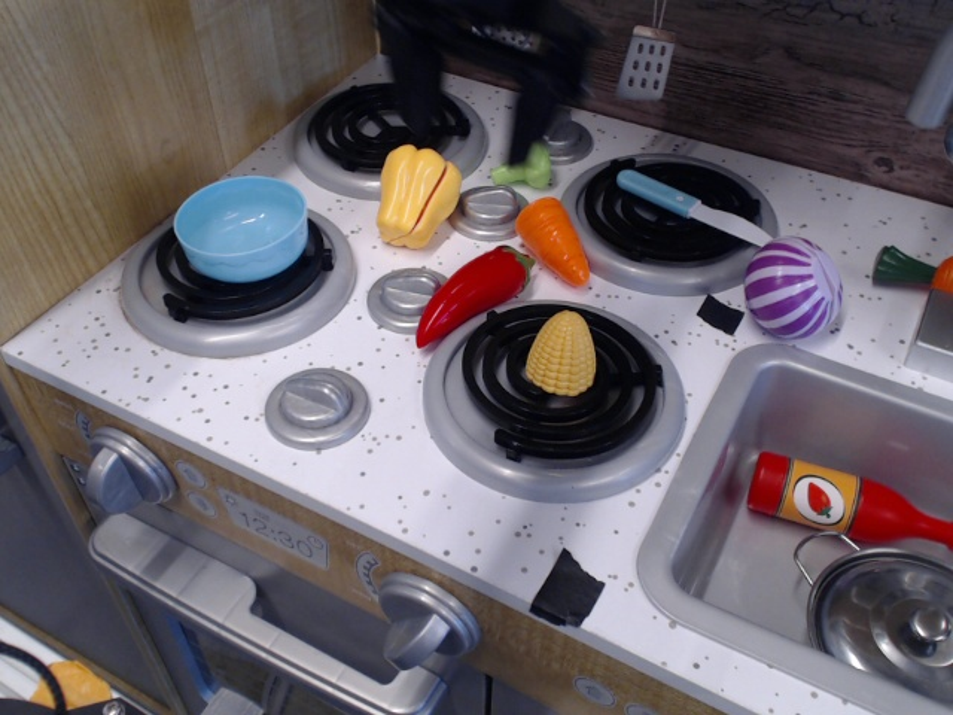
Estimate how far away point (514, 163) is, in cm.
40.3
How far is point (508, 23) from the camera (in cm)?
36.0
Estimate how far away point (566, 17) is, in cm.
36.7
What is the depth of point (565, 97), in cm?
37.8
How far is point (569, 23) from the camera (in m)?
0.365
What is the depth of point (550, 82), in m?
0.365
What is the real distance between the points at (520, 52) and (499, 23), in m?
0.021
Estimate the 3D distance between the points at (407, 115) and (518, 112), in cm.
5.9
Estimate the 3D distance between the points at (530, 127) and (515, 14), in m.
0.046
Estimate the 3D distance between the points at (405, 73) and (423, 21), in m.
0.023
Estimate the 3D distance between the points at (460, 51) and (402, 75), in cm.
2.9
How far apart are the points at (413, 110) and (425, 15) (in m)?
0.041
